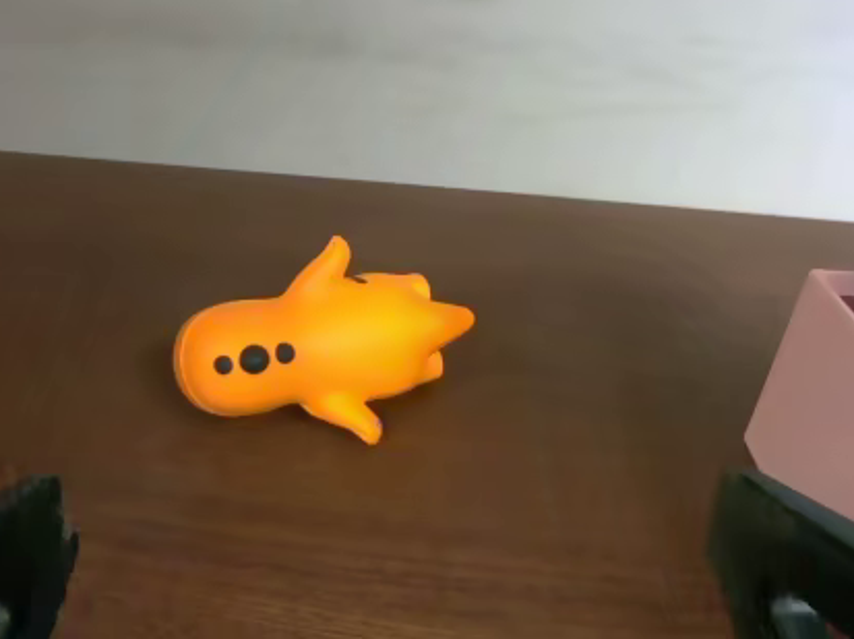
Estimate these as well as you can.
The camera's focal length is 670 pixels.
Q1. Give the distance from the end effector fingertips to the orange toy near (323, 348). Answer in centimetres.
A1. about 24 cm

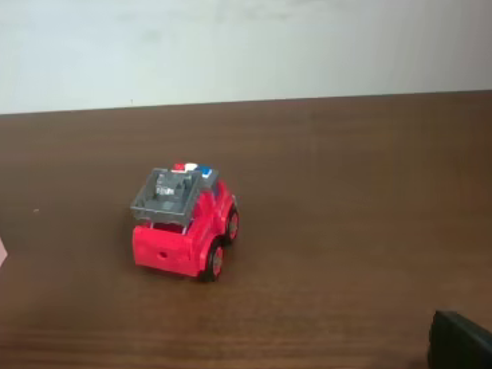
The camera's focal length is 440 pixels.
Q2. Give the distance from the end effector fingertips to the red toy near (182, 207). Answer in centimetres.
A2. about 21 cm

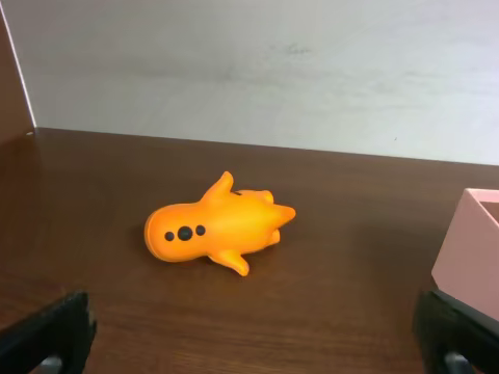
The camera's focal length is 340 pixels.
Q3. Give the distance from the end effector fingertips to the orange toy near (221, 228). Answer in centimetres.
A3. about 23 cm

